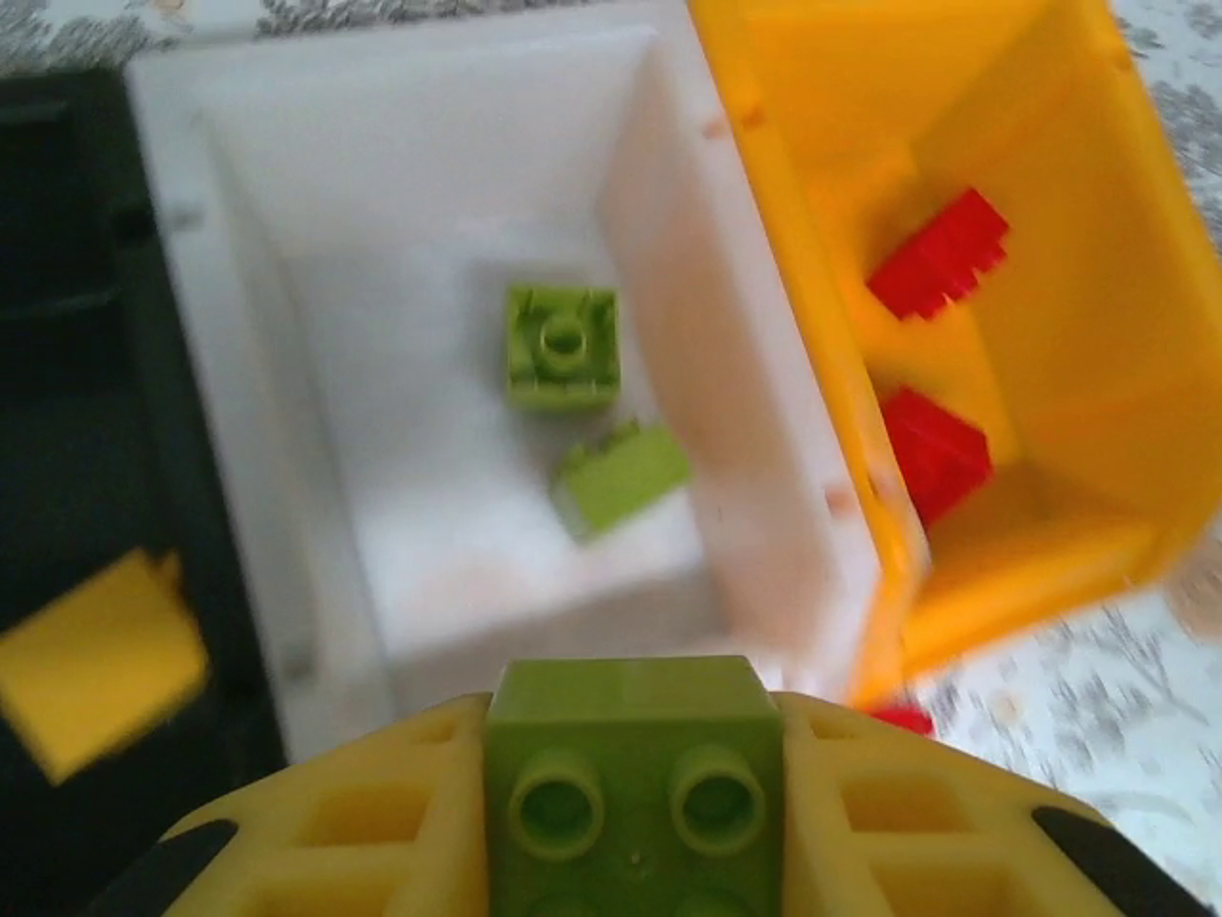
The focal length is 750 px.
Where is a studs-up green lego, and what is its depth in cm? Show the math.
Pixel: (634, 772)
Endpoints: (485, 787), (781, 787)
Size in pixels = 781 - 485 = 296 px
Actual size: about 2.8 cm
Distance = focal length * actual size / size in pixels = 750 * 2.8 / 296 = 7.1 cm
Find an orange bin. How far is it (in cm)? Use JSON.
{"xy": [875, 109], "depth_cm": 23.2}
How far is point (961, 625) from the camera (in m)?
0.199
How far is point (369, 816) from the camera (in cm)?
7.1
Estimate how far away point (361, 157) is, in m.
0.179
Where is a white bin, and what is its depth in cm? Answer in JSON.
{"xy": [358, 190], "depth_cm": 19.1}
